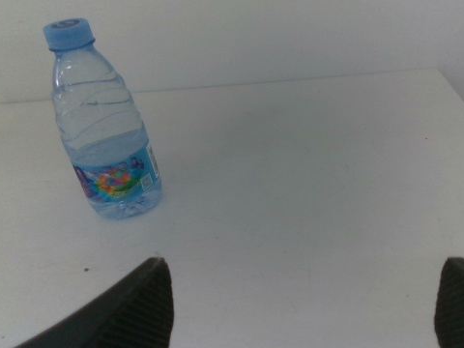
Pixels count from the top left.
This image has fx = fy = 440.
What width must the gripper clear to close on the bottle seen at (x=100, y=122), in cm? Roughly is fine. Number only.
6
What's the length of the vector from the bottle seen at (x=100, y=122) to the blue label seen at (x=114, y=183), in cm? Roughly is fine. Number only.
5
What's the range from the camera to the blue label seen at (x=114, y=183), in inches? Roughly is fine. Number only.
14
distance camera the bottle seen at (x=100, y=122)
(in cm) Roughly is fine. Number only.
33
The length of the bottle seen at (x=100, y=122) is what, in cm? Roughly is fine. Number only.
16
